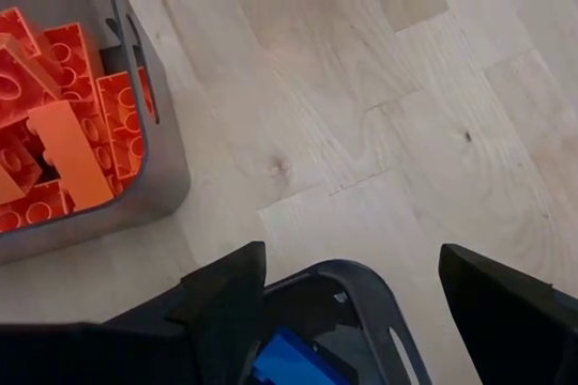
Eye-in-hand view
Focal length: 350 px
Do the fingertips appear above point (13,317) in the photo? yes
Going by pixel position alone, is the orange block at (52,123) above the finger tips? yes
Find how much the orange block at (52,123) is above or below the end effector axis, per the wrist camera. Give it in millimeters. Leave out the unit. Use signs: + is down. -30
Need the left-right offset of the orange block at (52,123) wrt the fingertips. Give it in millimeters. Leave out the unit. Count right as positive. -142
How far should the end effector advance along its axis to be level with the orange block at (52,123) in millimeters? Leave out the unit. 71
